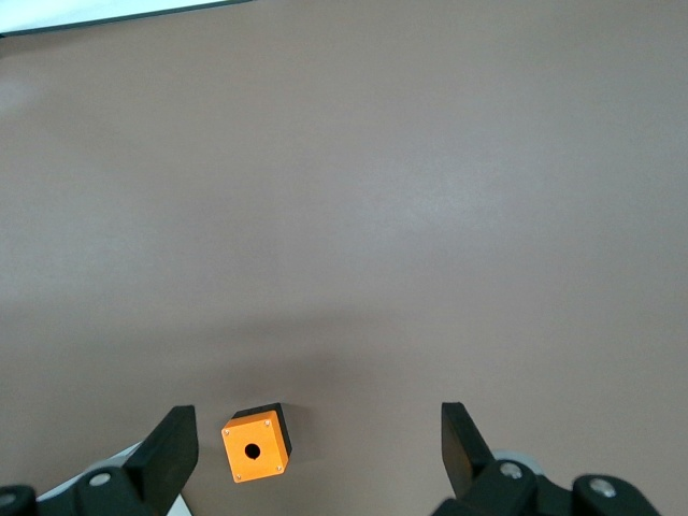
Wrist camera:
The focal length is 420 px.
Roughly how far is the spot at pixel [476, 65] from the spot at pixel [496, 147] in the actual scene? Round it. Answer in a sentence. The distance from the spot at pixel [476, 65] to the spot at pixel [496, 147] is 12 cm.
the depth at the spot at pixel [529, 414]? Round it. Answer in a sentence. The scene depth at the spot at pixel [529, 414] is 60 cm.
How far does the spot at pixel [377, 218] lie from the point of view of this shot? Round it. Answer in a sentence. Measured from the camera, the spot at pixel [377, 218] is 61 cm away.
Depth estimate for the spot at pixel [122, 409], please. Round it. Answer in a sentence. The camera sees the spot at pixel [122, 409] at a depth of 64 cm.
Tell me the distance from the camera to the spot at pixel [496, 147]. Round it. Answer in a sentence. The image puts the spot at pixel [496, 147] at a depth of 59 cm.
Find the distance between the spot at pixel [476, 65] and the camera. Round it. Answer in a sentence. Seen from the camera, the spot at pixel [476, 65] lies at a depth of 59 cm.
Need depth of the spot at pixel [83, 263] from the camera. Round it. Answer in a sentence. The distance between the camera and the spot at pixel [83, 263] comes out to 64 cm.
